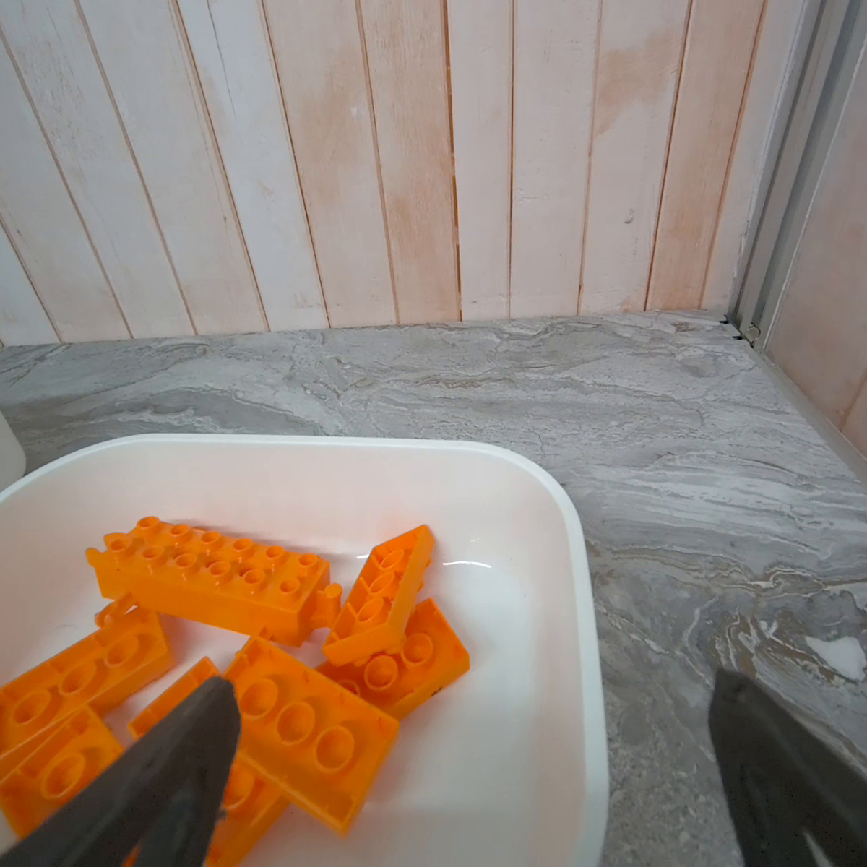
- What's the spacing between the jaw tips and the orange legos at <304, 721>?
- 4.1 inches
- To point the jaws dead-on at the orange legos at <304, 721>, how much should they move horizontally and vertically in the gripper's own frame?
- left by 2.2 inches; down by 2.9 inches
